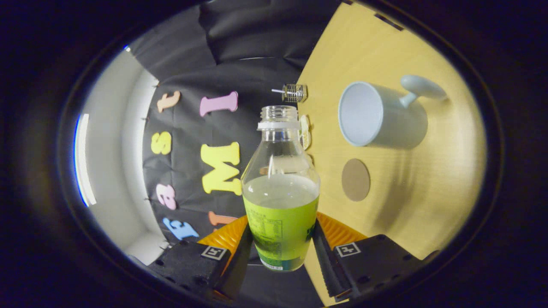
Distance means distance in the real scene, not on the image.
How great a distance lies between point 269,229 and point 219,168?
2.693ft

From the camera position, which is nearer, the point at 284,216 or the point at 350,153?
the point at 284,216

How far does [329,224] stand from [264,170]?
0.078 m

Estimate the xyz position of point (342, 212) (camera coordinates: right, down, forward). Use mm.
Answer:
(162, 162, 294)

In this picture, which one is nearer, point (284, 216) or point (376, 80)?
point (284, 216)

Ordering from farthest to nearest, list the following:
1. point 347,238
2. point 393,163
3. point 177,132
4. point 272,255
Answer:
point 177,132 → point 393,163 → point 272,255 → point 347,238

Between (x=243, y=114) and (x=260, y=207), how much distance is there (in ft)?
2.642

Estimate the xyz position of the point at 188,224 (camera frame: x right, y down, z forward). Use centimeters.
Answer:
(-75.8, 65.8, 84.0)

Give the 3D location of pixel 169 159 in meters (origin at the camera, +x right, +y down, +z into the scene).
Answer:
(-0.825, 0.022, 0.809)

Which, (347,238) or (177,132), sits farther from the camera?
(177,132)

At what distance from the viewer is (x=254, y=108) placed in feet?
2.574

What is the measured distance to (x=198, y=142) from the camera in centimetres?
80.8

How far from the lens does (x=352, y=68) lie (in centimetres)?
21.0

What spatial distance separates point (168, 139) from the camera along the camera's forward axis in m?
0.791

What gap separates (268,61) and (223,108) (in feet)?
1.679

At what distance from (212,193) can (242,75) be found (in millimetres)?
951

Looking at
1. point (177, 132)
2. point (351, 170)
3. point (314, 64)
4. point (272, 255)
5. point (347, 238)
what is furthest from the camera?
point (177, 132)

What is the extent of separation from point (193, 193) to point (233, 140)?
1.800ft

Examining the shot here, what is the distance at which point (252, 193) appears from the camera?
0.287ft

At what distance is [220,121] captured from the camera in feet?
2.607

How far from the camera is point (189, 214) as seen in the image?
83.9 centimetres

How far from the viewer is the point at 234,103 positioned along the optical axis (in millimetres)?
781

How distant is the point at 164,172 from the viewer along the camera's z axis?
816 millimetres
